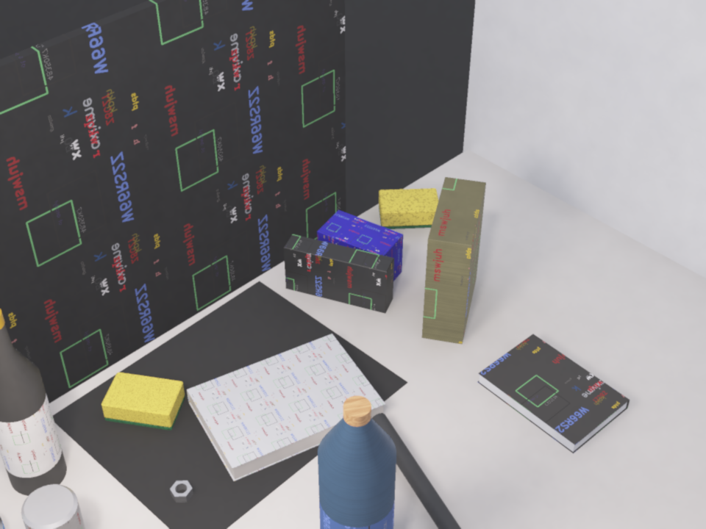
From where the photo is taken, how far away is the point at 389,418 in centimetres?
151.1

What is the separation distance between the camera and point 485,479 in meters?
1.43

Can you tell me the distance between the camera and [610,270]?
5.754ft

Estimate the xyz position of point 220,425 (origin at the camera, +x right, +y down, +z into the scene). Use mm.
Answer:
(-184, 225, 1462)

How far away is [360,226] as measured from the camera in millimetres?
1711

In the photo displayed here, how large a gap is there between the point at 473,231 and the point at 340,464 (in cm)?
49.9

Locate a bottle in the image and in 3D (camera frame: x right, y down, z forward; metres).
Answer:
[357, 472], at (0.004, 0.224, 1.133)

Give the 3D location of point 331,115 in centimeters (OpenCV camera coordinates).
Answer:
(-4.7, -32.0, 225.8)

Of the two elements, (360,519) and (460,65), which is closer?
(360,519)

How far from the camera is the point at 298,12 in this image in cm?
203.5

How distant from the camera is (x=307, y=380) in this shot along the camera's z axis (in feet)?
5.01

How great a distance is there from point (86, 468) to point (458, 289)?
586 millimetres

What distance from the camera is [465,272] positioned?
5.009 feet

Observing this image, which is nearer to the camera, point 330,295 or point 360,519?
point 360,519

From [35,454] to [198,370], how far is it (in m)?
0.30

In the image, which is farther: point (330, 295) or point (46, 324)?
point (46, 324)

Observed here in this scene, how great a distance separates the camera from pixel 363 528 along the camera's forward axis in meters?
1.19

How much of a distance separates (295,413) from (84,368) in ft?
2.48

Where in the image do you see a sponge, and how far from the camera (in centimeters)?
(407, 208), 181.9 centimeters
